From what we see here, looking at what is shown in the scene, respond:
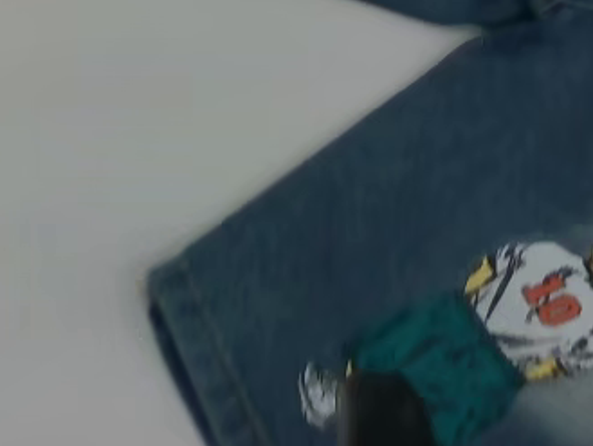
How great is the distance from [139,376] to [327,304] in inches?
3.45

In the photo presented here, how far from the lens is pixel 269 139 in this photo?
1.728 ft

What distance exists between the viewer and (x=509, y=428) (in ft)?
1.562

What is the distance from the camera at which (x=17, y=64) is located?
0.527m

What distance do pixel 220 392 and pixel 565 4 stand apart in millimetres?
269

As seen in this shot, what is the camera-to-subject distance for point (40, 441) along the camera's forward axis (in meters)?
0.454

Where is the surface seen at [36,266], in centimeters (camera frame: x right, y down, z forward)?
(-11.5, 1.9, 48.4)

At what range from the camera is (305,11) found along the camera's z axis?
0.563 meters

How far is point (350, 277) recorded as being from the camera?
0.493 meters

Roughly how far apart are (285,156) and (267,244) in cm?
5.1

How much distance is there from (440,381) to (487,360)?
0.023 m

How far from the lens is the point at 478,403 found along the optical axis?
47.7cm

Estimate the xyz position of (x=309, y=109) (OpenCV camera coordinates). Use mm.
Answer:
(6, -55, 537)

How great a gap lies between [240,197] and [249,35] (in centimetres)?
9.2

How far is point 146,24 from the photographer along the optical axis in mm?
547

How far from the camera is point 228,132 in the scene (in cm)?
52.6

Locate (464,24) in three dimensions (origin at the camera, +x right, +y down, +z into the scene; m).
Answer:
(0.084, -0.101, 0.569)

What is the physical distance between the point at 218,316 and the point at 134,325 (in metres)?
0.038
